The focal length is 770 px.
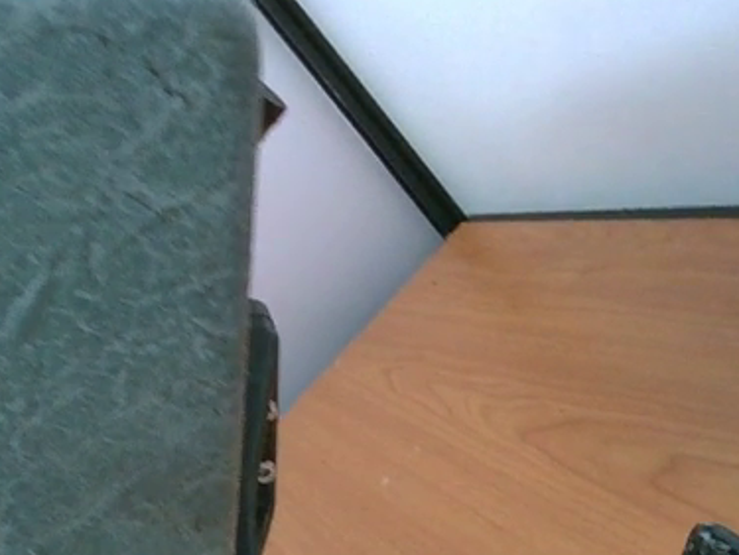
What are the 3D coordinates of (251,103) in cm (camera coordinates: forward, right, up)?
(9.5, -1.5, 2.2)

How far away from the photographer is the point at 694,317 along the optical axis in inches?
19.88

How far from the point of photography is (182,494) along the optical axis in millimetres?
120

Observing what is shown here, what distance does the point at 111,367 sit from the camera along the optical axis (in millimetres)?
104

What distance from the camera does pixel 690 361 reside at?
47.8 cm

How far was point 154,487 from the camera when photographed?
117 mm

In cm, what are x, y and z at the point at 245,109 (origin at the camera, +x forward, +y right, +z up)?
(9.5, -1.5, 2.1)

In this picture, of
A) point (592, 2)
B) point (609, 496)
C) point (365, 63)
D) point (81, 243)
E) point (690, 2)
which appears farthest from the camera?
point (365, 63)

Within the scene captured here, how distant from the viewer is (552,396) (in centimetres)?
53.5

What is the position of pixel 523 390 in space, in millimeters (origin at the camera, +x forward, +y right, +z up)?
(562, 108, -81)

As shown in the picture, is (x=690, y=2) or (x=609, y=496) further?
(x=690, y=2)

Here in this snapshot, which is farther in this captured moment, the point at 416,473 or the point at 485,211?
the point at 485,211

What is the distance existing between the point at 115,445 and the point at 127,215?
0.122ft

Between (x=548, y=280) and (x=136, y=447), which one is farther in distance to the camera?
(x=548, y=280)

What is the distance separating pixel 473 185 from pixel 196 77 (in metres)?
0.756

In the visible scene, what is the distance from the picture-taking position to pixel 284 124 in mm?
832

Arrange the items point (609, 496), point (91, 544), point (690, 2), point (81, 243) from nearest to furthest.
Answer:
1. point (81, 243)
2. point (91, 544)
3. point (609, 496)
4. point (690, 2)

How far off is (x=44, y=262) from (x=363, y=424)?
587 mm

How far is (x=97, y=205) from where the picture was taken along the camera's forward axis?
9.3 centimetres

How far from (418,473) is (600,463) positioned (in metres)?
0.145

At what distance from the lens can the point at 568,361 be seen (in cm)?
55.3

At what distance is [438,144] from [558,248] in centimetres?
20.1

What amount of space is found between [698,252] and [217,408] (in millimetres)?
509
